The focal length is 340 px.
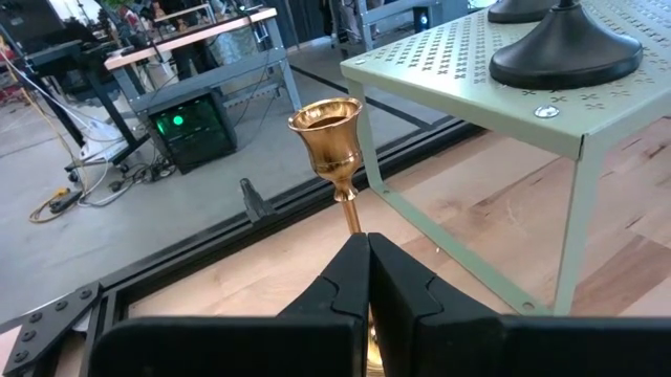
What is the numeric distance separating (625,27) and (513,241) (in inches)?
7.26

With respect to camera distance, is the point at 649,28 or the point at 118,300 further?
the point at 118,300

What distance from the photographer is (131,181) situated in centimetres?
256.4

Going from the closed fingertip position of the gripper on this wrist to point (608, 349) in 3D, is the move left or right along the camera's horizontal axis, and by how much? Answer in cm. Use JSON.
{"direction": "right", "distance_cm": 1.9}

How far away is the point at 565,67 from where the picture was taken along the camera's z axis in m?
0.185

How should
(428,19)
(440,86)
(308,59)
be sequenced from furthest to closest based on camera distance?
1. (308,59)
2. (428,19)
3. (440,86)

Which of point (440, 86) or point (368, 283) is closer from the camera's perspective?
point (368, 283)

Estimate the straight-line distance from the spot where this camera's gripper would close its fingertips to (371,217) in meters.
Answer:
0.253

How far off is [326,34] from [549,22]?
435.6cm

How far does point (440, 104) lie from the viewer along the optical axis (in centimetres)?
22.0

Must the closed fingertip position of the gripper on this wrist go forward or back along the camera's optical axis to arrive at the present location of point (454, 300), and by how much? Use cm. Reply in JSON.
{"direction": "back", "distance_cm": 4.6}

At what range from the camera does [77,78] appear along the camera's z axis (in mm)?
2766

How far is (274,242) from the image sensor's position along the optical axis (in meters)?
0.361

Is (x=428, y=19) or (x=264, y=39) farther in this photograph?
(x=428, y=19)

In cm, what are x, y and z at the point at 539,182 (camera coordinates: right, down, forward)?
(20.9, -1.0, 35.0)

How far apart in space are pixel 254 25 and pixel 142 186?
142.2 centimetres

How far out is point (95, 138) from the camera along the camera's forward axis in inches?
114.64

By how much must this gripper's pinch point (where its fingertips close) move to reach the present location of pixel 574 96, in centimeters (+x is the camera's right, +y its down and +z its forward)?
(11.5, -7.0, 6.9)

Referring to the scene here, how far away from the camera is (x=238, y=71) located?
7.874 feet

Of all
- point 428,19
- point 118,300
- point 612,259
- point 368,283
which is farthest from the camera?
point 428,19

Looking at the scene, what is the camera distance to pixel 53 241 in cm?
211.7

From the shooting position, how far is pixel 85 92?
2.820 metres

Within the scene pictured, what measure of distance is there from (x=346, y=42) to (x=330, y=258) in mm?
3540

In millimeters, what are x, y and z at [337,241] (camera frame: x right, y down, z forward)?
(-1, 49, 342)

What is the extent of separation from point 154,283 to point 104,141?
3.158m

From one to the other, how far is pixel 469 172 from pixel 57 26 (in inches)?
121.90

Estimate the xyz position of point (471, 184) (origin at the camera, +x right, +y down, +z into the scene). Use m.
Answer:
(0.145, -0.008, 0.369)
